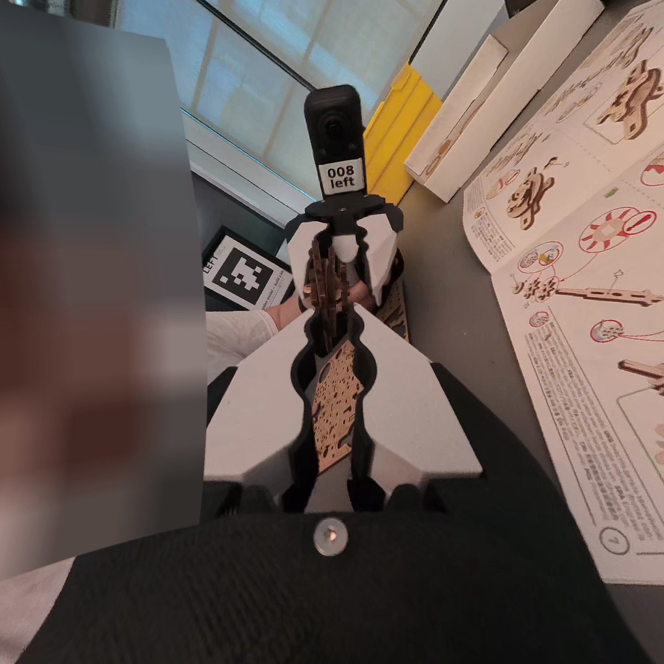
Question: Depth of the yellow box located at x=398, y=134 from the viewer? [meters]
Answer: 0.437 m.

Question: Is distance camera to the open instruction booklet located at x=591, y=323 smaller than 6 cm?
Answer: No.

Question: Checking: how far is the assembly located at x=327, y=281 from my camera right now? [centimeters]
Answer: 14.2 cm.

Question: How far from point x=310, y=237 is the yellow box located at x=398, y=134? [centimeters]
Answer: 33.5 cm.

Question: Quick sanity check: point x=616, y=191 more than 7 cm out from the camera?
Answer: Yes.

